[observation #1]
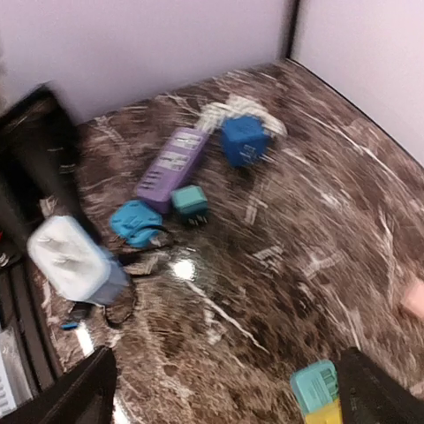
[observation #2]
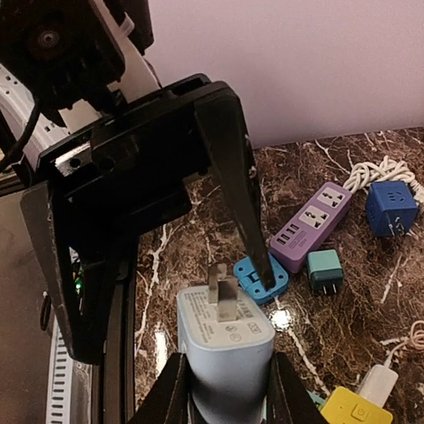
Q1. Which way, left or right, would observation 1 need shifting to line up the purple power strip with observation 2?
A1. Right.

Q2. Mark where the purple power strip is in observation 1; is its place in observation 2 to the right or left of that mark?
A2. Right.

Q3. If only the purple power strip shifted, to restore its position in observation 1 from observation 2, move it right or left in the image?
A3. Left.

